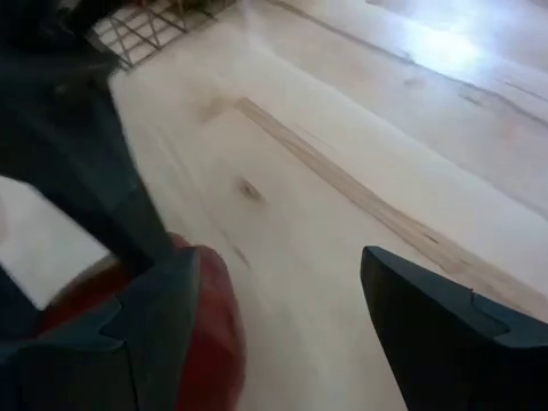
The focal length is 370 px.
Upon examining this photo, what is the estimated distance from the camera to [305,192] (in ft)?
0.690

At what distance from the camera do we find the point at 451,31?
10.38 inches

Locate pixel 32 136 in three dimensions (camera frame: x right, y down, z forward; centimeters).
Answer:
(-6.4, -1.8, 9.5)

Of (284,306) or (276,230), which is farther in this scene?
(276,230)

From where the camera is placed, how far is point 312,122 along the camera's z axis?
0.780 ft

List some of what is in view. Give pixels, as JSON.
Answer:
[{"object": "apple", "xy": [216, 320]}]

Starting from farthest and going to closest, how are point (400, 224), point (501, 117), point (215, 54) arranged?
point (215, 54) > point (501, 117) > point (400, 224)

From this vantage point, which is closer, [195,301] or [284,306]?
[195,301]

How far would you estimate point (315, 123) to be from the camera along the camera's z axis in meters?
0.237

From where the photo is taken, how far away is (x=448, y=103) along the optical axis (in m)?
0.228

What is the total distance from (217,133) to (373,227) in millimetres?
120

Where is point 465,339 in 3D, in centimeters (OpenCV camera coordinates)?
(3.3, 2.3, 6.5)

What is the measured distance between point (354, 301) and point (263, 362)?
4.9 cm

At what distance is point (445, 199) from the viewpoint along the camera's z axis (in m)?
0.194

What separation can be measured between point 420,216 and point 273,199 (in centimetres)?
7.7

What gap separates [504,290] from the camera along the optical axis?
16.6 centimetres

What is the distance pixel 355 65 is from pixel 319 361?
0.642 ft

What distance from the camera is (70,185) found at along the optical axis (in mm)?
105
